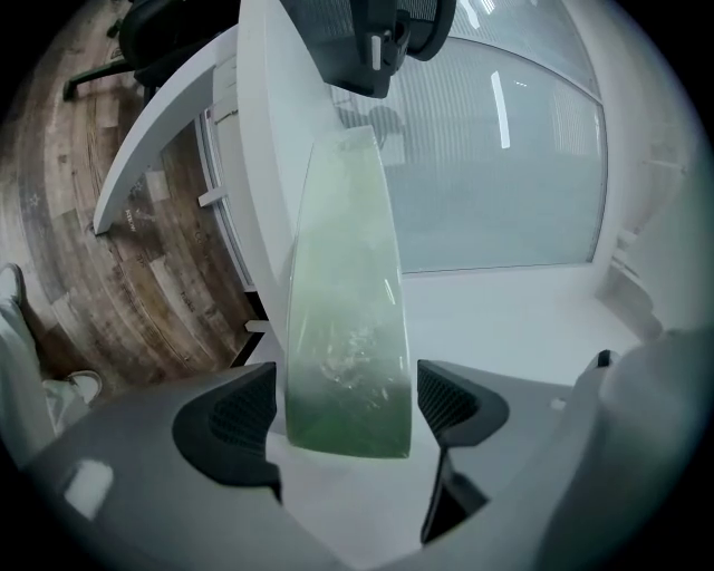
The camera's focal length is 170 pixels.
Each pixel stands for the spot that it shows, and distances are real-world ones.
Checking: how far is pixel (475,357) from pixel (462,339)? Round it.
My estimate is 11 centimeters.
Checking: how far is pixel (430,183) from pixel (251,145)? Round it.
My estimate is 69 centimeters.
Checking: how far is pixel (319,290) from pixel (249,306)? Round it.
My estimate is 104 centimeters.
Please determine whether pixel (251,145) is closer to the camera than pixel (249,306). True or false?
true
